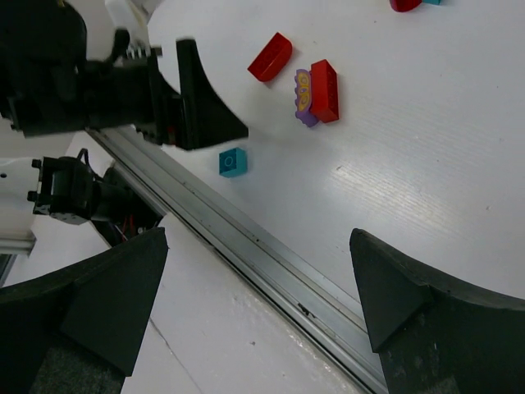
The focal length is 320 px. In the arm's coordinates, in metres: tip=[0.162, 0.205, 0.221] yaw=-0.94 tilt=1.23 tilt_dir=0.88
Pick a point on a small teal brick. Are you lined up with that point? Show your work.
Small teal brick: pixel (232, 160)
Where the gripper would land if it went straight down: (383, 263)
Gap right in the image: about -0.175 m
Gap up in the image: about 0.138 m
Image right, in the arm's axes = (cos(yaw), sin(yaw)) = (cos(-0.94), sin(-0.94)) = (0.590, -0.808)
Image up, in the arm's axes = (-sin(yaw), cos(yaw)) = (0.808, 0.590)
Move = gap right * image right + gap up * image up = -0.175 * (0.590, -0.808) + 0.138 * (0.808, 0.590) = (0.008, 0.223) m
Goal = tip + move = (0.162, 0.205) + (0.008, 0.223) = (0.170, 0.428) m
Distance to move = sqrt(0.008^2 + 0.223^2) = 0.223 m
Lined up (within 0.02 m)? 0.223 >= 0.02, so no
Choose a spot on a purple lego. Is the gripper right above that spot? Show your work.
Purple lego: pixel (303, 80)
Where the gripper would land if it went straight down: (383, 263)
Gap right in the image: about -0.061 m
Gap up in the image: about 0.209 m
Image right, in the arm's axes = (cos(yaw), sin(yaw)) = (cos(-0.94), sin(-0.94)) = (0.590, -0.808)
Image up, in the arm's axes = (-sin(yaw), cos(yaw)) = (0.808, 0.590)
Move = gap right * image right + gap up * image up = -0.061 * (0.590, -0.808) + 0.209 * (0.808, 0.590) = (0.133, 0.173) m
Goal = tip + move = (0.162, 0.205) + (0.133, 0.173) = (0.295, 0.378) m
Distance to move = sqrt(0.133^2 + 0.173^2) = 0.218 m
Lined up (within 0.02 m)? 0.218 >= 0.02, so no
